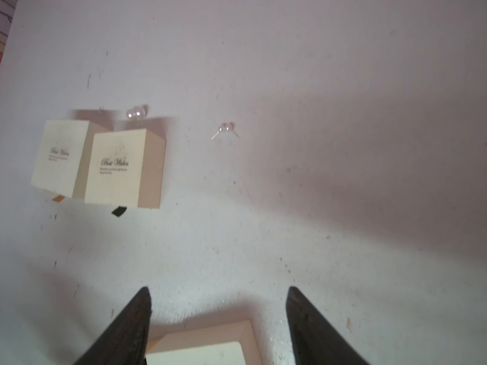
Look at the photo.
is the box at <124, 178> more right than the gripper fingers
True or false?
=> False.
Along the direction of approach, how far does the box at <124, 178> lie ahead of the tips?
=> Roughly 13.6 centimeters.
